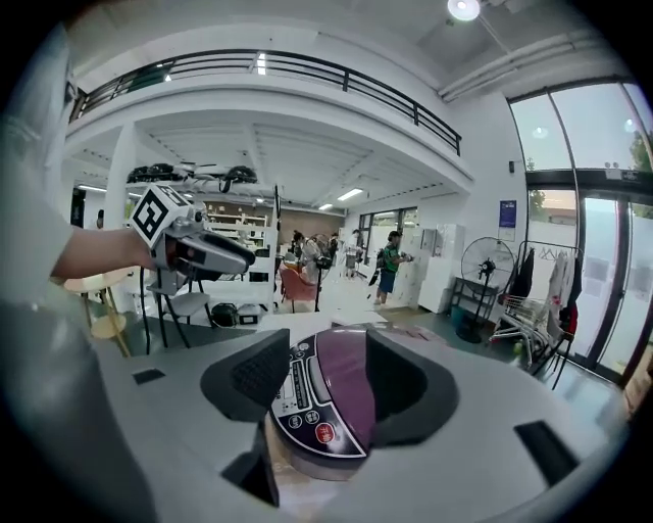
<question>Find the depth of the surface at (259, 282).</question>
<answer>approx. 215.9 cm</answer>
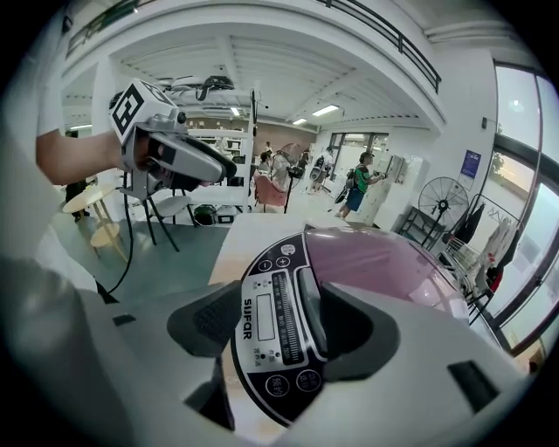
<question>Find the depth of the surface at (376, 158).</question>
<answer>approx. 260.3 cm</answer>
